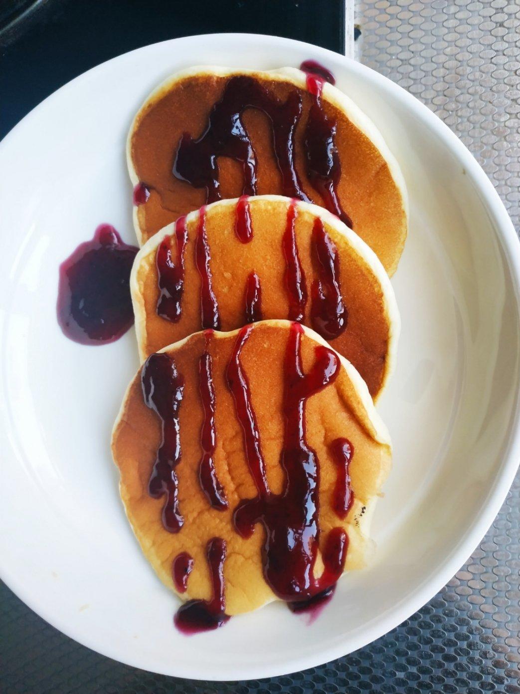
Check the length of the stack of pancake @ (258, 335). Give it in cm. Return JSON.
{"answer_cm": 20.8}
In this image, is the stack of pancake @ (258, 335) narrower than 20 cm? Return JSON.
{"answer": true}
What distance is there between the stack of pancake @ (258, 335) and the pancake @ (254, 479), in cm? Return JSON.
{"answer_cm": 5.6}
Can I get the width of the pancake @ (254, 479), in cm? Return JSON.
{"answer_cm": 11.0}
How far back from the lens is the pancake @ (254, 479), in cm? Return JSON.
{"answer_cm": 32.2}
